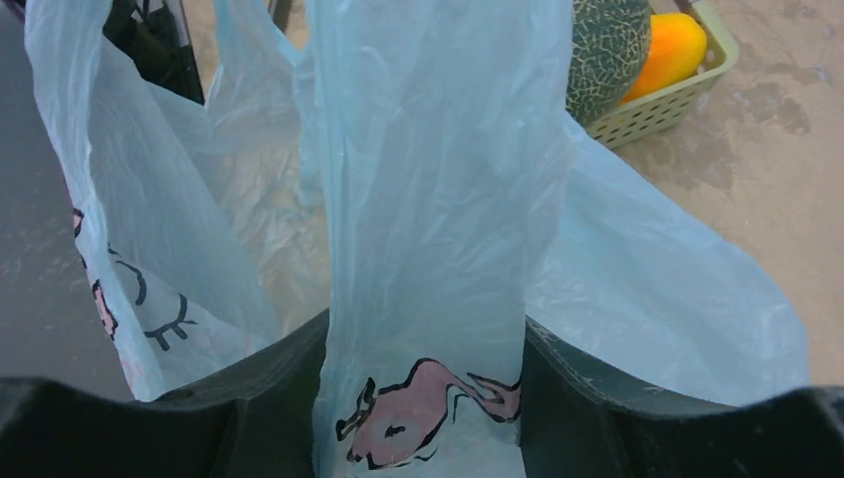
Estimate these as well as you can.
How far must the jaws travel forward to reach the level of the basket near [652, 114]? 0.233m
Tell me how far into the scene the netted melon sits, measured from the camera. 0.229m
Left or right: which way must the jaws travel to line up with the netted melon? right
